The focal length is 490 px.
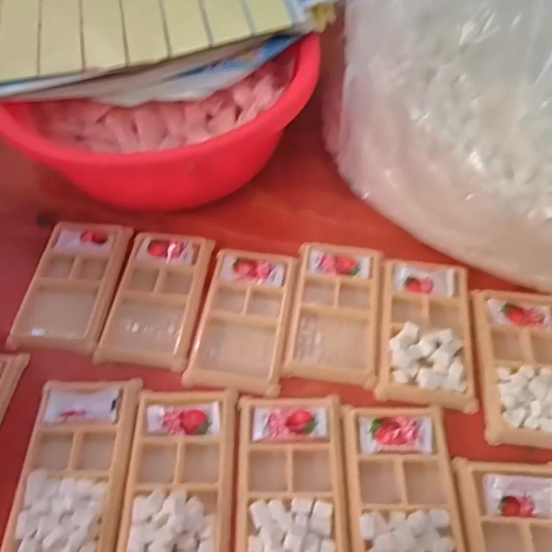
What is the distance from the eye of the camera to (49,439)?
37.3 centimetres

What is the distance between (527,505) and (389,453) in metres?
0.10

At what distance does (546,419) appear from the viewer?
37.1 cm

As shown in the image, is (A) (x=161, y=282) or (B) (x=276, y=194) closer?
(A) (x=161, y=282)

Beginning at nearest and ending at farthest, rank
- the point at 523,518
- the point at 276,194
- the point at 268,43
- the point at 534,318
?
the point at 523,518, the point at 534,318, the point at 268,43, the point at 276,194

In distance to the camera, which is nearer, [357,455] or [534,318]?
[357,455]

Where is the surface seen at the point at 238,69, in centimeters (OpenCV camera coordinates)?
(-3.6, -19.8, 46.6)

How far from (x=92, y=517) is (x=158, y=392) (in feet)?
0.33

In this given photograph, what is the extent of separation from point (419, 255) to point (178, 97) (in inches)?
10.87

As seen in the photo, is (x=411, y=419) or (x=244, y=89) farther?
(x=244, y=89)

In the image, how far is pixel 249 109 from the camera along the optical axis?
478mm

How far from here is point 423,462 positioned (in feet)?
1.20

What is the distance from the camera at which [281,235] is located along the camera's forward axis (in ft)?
1.63

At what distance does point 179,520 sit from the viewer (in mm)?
323

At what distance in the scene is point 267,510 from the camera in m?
0.34

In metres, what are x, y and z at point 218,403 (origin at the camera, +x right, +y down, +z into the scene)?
(-0.045, 0.101, 0.385)

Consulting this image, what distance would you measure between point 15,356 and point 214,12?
1.205ft

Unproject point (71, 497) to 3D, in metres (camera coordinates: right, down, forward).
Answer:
(-0.147, 0.159, 0.349)

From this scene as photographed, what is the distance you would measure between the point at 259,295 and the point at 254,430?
124mm

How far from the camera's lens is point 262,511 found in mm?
343

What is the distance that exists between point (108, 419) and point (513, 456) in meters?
0.31

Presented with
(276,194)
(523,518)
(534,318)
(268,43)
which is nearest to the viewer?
(523,518)

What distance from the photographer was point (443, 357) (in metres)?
0.40
